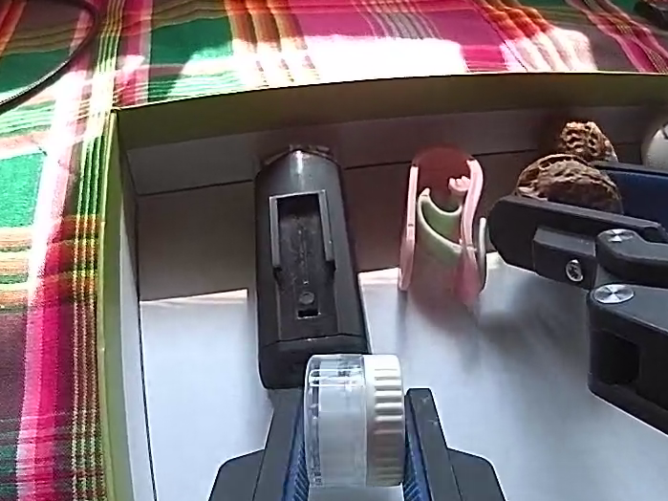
Prompt: camera frame is x right, y up, z backward. where is the pink clip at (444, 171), in inches?
Response: (1.1, 1.0, -6.7)

